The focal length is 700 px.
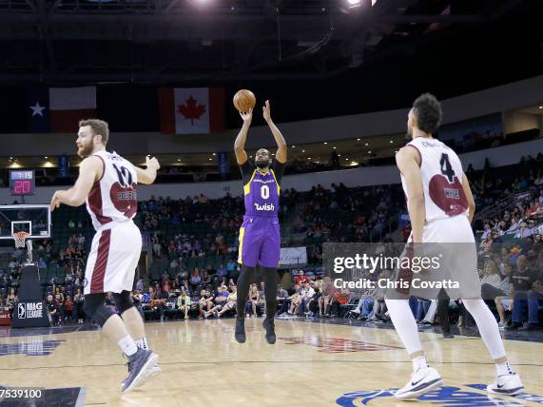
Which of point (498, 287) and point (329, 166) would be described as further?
point (329, 166)

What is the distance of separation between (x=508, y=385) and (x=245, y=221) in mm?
3470

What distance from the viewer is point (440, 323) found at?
1144cm

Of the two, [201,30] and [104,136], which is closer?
[104,136]

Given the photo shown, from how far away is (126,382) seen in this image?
5217mm

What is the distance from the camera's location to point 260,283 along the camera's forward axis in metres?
23.0

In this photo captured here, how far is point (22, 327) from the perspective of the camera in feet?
62.8

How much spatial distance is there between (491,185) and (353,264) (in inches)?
375

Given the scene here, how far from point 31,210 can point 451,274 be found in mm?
17695

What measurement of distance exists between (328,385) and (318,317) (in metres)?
13.1

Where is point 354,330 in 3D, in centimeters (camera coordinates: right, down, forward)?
(151, 232, 1275)

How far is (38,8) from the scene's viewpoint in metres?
22.1

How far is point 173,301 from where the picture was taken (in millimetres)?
22228

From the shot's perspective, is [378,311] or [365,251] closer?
[378,311]

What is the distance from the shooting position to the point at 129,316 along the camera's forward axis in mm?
5619

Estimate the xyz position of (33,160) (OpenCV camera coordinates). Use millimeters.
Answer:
(-12151, -2211, 35631)

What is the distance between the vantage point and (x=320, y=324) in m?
15.0

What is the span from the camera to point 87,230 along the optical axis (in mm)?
30078

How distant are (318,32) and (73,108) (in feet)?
43.4

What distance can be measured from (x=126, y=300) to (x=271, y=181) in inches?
90.8

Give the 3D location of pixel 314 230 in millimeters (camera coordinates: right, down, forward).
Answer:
(1701, 1078, 27738)

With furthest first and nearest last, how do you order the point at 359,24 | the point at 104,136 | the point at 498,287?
1. the point at 359,24
2. the point at 498,287
3. the point at 104,136

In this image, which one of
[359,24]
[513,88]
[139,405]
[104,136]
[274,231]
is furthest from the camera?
[513,88]
